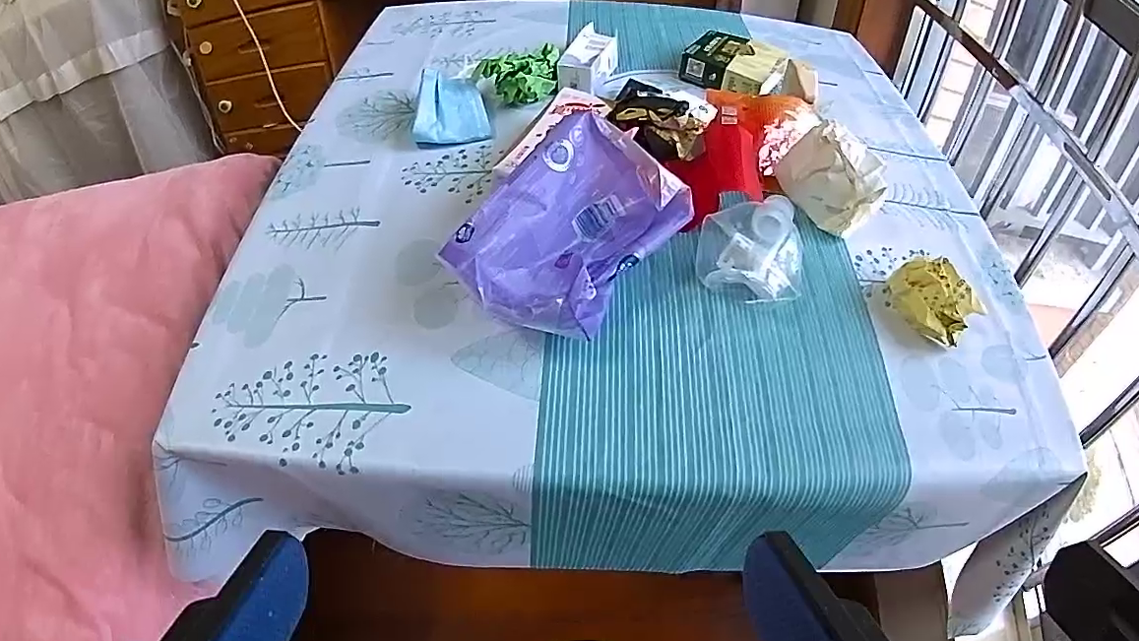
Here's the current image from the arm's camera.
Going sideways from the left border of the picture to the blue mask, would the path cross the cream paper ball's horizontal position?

no

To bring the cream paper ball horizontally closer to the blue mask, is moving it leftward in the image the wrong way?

no

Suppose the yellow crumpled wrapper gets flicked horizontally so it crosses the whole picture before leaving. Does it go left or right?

left

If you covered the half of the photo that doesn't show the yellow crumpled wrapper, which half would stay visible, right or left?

right

